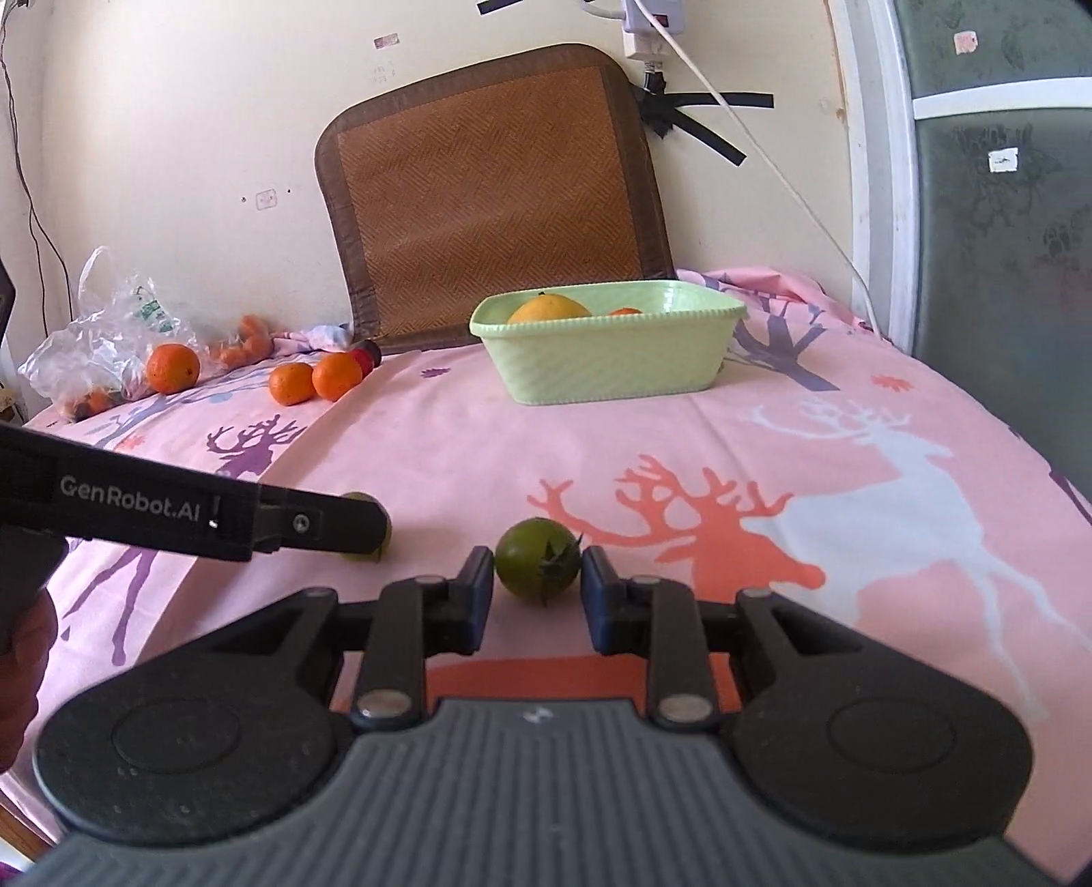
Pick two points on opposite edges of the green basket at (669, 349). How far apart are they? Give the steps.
Physical size ~ 14.5 cm
Edges: (488, 351), (732, 331)
Size in pixels = sqrt((732 - 488)**2 + (351 - 331)**2) = 245 px
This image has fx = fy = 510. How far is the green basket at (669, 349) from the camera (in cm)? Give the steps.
Depth = focal length * physical size / size in pixels = 510 * 14.5 / 245 = 30.2 cm
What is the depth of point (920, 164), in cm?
35.0
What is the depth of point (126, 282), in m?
0.509
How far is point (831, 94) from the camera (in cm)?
43.5
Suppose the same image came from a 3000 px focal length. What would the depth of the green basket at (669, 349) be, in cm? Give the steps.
Depth = focal length * physical size / size in pixels = 3000 * 14.5 / 245 = 177.6 cm
